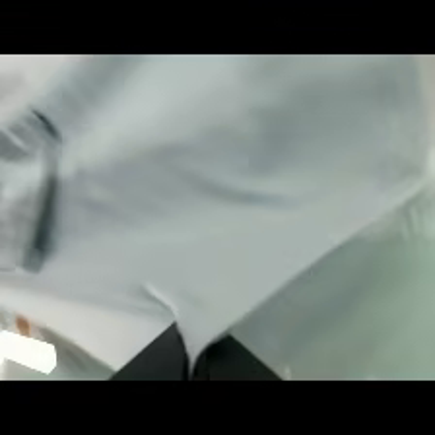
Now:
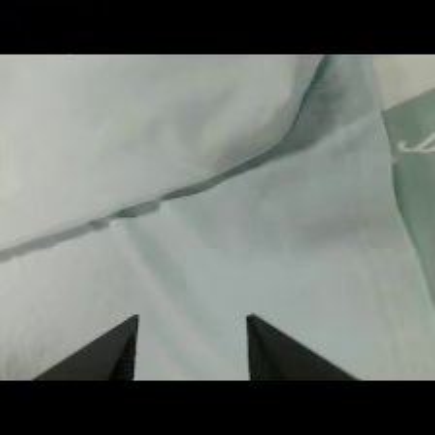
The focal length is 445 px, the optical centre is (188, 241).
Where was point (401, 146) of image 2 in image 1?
out of view
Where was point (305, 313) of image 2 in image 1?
[415, 346]
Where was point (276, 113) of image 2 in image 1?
out of view
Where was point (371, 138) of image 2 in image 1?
out of view
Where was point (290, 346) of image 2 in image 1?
on the gripper
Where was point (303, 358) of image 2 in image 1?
on the gripper
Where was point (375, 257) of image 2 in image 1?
out of view
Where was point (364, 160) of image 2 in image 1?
out of view
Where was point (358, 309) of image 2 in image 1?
out of view
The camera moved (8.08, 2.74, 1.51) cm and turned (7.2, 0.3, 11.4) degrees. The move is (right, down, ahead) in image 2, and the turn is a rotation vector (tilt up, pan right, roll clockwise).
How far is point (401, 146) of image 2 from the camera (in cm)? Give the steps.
In image 1: out of view, so can't triangulate
Depth ≈ 19.0 cm
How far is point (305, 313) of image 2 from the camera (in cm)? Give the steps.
In image 1: (415, 346)
Lens distortion: small
With the camera's turn undone = (415, 346) rotated by (-7.2, -0.3, -11.4) degrees = (442, 357)
Shift in x = 442 − 305 = 137 px
Pixels from centre = 442 − 188 = 254 px
Depth = (focal length × move right − pixels from centre × move ahead) ÷ shift = (445 × 8.08 − 254 × 1.51) ÷ 137 = (3595.6 − 383.54) ÷ 137 = 3212.06 ÷ 137 = 23.4 cm
